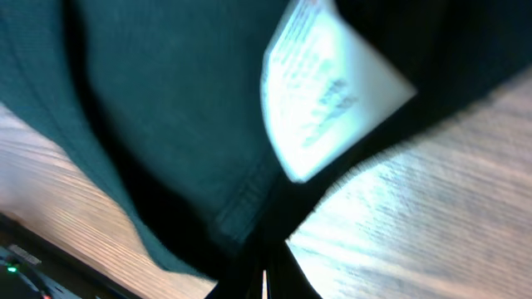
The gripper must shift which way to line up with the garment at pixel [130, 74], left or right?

Left.

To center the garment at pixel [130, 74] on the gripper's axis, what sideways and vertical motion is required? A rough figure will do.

0.07 meters to the left / 0.05 meters up.

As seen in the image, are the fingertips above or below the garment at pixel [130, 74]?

Below.

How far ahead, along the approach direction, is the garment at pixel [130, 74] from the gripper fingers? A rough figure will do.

About 0.07 meters.

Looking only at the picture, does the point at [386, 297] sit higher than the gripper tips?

No.

